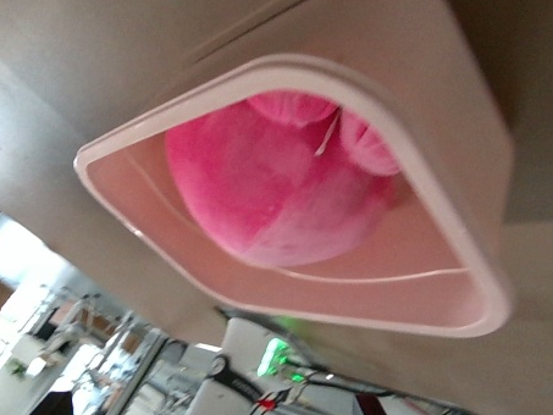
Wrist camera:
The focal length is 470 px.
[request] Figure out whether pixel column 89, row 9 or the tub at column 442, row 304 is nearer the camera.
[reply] tub at column 442, row 304
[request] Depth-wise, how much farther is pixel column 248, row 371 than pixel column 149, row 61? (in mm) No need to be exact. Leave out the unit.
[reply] 476
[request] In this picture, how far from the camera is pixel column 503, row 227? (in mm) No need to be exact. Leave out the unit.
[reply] 431
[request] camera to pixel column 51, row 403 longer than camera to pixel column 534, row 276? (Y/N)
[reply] N
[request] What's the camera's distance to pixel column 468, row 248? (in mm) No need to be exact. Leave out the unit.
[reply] 248
